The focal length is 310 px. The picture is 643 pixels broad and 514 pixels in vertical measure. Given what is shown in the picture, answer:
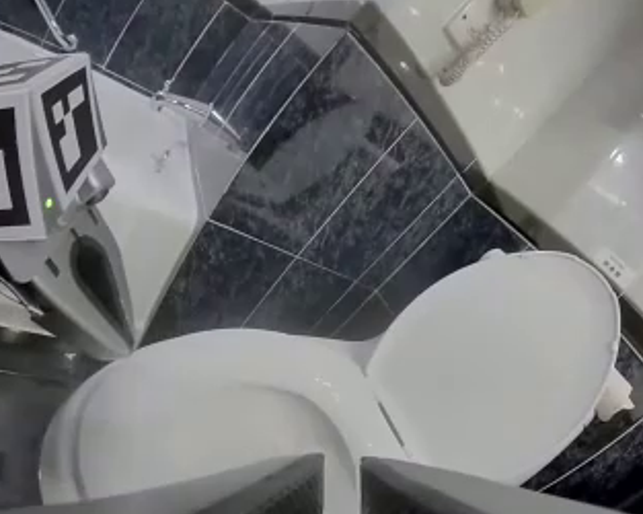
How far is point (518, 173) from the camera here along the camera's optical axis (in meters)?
0.753

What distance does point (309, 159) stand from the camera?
585 millimetres

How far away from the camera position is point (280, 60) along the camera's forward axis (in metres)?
0.593

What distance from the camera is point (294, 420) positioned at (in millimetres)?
439

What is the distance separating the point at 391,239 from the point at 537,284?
1.345 ft

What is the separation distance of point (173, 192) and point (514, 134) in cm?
85.4

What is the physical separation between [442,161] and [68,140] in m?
0.732

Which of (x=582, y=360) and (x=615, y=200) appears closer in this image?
(x=582, y=360)

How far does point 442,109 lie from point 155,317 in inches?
31.03

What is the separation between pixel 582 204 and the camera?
0.611 m

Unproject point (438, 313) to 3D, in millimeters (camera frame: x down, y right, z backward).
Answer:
(102, 217, -544)

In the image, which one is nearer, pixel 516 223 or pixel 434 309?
pixel 434 309

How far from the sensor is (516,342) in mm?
451

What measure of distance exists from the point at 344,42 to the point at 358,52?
0.104ft

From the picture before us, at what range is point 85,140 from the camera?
0.152 metres

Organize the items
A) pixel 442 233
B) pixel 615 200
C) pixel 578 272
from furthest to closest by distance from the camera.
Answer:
pixel 442 233, pixel 615 200, pixel 578 272

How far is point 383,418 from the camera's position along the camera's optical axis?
46.6cm

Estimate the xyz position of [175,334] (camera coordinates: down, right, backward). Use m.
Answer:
(0.186, -0.371, -0.733)

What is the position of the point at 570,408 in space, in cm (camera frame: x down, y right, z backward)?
(21.8, 37.6, -35.0)

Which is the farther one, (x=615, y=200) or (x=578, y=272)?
(x=615, y=200)

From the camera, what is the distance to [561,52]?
0.601 m

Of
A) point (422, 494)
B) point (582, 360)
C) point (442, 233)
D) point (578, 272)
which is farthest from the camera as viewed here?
point (442, 233)

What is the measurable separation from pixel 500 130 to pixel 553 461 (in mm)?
796
